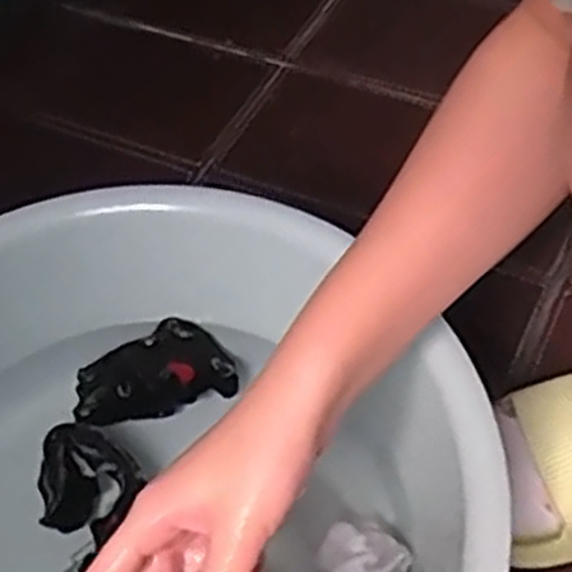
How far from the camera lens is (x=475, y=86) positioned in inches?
16.31

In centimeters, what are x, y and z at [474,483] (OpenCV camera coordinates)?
(8.8, 9.3, 43.9)

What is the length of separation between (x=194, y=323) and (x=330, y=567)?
0.189 meters

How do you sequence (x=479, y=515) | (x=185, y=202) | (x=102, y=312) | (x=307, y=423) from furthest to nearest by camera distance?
(x=102, y=312), (x=185, y=202), (x=479, y=515), (x=307, y=423)

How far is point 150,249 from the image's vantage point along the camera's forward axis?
59.3 centimetres

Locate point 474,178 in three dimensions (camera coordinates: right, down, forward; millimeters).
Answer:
(80, -46, 394)

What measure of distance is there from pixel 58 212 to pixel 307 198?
27.3 centimetres

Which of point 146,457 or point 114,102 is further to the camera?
point 114,102

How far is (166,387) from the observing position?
0.601 meters

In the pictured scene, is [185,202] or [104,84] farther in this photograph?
[104,84]

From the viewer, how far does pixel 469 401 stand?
18.04 inches

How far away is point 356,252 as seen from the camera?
39.6 cm

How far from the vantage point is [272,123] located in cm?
82.5

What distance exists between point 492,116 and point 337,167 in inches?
15.99

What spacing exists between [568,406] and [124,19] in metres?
0.582

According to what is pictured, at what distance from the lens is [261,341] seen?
611 millimetres

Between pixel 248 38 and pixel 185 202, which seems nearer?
pixel 185 202

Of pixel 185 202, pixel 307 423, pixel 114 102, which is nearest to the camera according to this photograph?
pixel 307 423

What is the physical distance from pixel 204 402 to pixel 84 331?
0.321ft

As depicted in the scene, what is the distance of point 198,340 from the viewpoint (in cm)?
62.0

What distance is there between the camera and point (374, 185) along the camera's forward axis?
79.3cm

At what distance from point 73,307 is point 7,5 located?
0.478 meters

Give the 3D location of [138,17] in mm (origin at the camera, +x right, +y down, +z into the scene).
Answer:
(-146, -267, 902)
